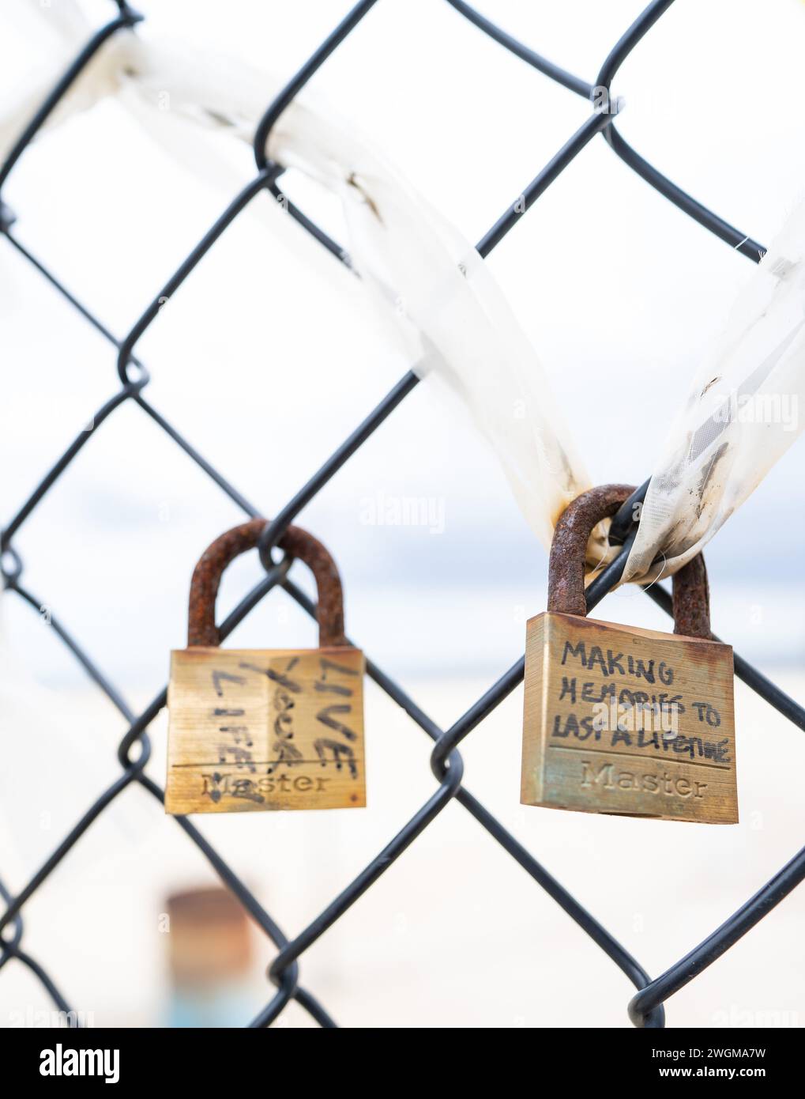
Question: What distance separates the brass padlock at (626, 696) from the camera? Reply in plain English.
Answer: Along the camera's viewing axis, the brass padlock at (626, 696) is 261 mm out.

Question: how long the brass padlock at (626, 696) is? Reply in plain English.
Answer: The true length of the brass padlock at (626, 696), not its pixel size, is 59 mm.

Question: What's the actual width across the rusty padlock shackle at (576, 557)? Reply in plain English.
Answer: The rusty padlock shackle at (576, 557) is roughly 33 mm across.

Question: What does the brass padlock at (626, 696) measure across? Reply in plain English.
Answer: The physical width of the brass padlock at (626, 696) comes out to 39 mm.

